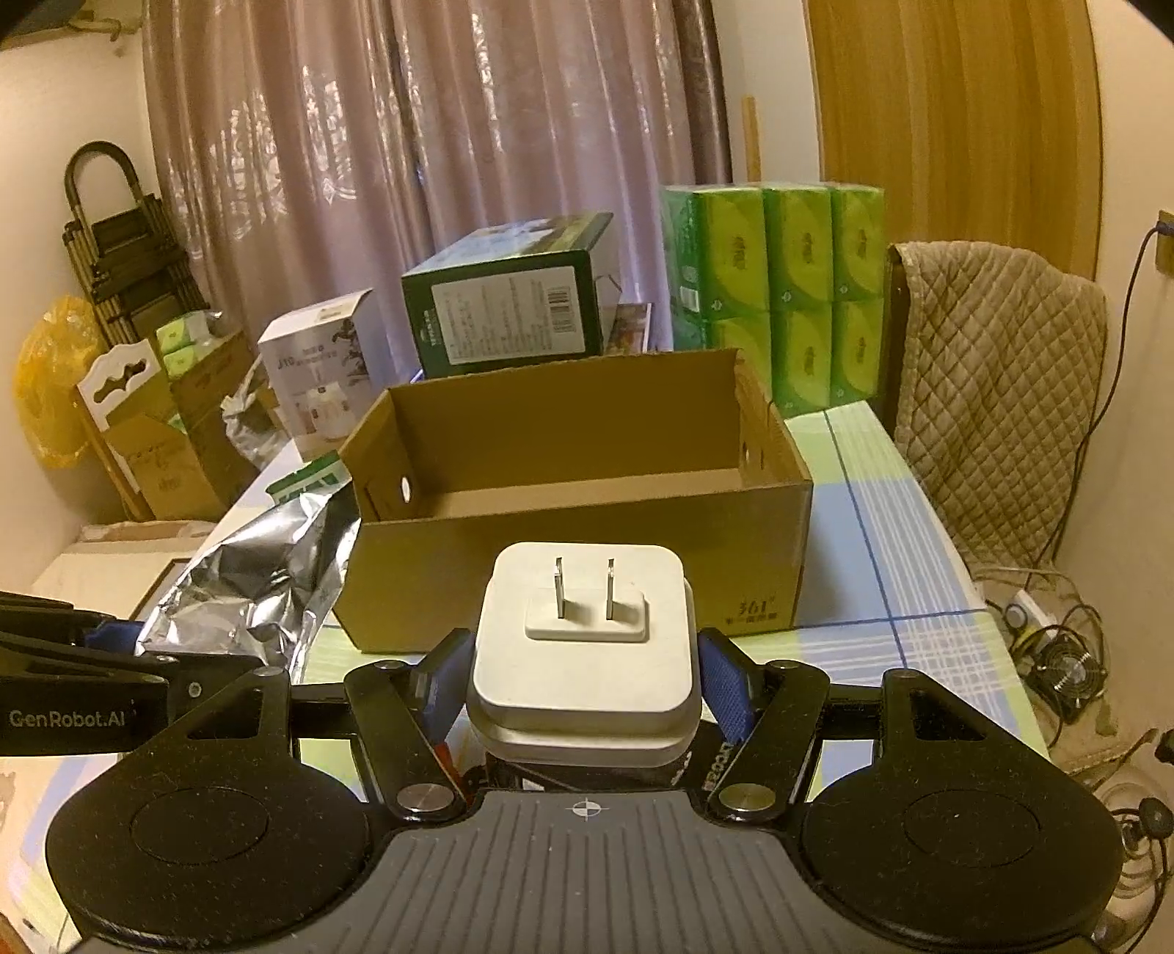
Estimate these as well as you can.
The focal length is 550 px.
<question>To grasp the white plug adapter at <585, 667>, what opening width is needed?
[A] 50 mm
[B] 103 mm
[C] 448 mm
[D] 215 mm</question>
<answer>A</answer>
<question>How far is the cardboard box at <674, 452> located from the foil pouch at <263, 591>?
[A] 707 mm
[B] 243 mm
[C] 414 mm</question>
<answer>C</answer>
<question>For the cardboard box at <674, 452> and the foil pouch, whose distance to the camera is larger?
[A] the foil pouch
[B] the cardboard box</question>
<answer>B</answer>
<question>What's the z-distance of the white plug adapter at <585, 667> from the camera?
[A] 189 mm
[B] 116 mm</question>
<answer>B</answer>
